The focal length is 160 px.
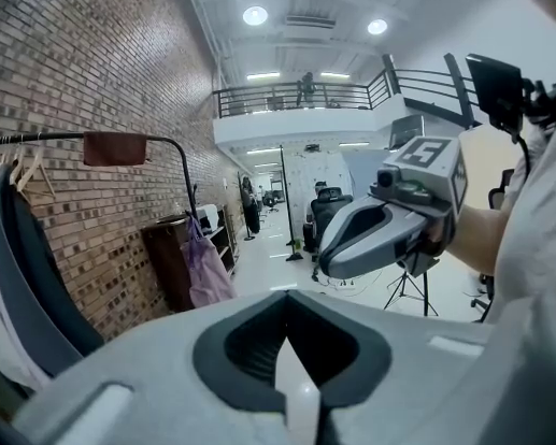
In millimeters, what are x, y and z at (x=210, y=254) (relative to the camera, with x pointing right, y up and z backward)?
(-356, -168, -820)

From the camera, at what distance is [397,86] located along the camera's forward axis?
250.1 centimetres

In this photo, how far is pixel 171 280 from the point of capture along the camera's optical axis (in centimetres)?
131.4

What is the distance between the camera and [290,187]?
3.137m

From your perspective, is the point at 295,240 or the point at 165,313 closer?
the point at 165,313

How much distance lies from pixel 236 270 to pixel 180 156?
1.929 metres

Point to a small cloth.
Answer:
[114,148]

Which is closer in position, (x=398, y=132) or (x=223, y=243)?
(x=398, y=132)

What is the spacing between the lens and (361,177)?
3.125m

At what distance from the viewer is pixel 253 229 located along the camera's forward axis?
442.7 cm

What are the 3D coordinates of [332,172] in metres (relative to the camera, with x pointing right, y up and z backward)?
(1.139, 1.042, -3.172)

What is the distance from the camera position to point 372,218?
0.169 metres

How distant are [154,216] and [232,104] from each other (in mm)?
3892

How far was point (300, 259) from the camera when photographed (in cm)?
268.2

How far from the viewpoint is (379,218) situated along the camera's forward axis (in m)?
0.166

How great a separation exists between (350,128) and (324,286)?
3973mm

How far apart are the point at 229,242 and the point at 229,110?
3.645 m

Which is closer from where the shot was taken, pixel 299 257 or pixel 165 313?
pixel 165 313
